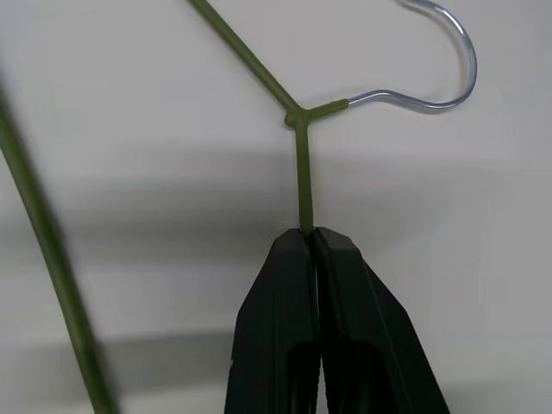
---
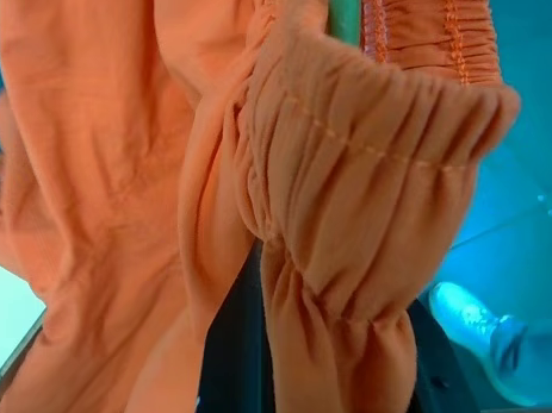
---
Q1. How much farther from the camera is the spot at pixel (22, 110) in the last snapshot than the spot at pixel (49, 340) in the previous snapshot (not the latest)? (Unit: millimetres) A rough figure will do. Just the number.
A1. 66

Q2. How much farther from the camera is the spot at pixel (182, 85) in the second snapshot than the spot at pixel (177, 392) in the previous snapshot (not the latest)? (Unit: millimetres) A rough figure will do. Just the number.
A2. 41

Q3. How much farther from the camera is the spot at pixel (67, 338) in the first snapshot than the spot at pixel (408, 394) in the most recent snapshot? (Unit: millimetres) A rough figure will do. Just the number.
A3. 25

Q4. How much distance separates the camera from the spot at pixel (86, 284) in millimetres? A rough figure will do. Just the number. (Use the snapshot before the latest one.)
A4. 90

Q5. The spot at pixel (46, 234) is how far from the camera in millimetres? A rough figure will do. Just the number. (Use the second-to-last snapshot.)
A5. 87

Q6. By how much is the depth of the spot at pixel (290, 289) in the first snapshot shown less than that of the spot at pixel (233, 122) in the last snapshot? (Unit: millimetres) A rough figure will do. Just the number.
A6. 32

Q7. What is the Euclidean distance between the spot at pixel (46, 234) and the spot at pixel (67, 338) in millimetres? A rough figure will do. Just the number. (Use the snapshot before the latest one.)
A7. 28

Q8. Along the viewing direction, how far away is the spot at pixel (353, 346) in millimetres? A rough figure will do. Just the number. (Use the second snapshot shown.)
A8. 64

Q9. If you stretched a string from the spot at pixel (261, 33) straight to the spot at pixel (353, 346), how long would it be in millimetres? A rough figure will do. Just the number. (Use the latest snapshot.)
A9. 73

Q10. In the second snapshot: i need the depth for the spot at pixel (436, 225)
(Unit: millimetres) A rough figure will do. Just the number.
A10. 61

